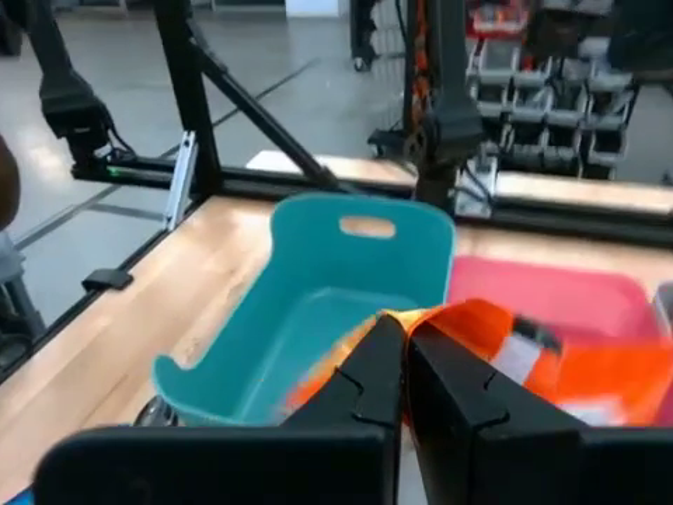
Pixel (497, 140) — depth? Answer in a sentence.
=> In this image, the depth of pixel (497, 140) is roughly 7.1 ft.
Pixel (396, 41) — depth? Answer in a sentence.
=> In this image, the depth of pixel (396, 41) is roughly 8.1 ft.
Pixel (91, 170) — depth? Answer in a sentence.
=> In this image, the depth of pixel (91, 170) is roughly 2.7 ft.
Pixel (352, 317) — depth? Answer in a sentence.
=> In this image, the depth of pixel (352, 317) is roughly 1.6 ft.
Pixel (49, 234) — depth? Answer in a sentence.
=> In this image, the depth of pixel (49, 234) is roughly 7.6 ft.
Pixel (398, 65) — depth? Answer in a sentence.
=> In this image, the depth of pixel (398, 65) is roughly 8.5 ft.
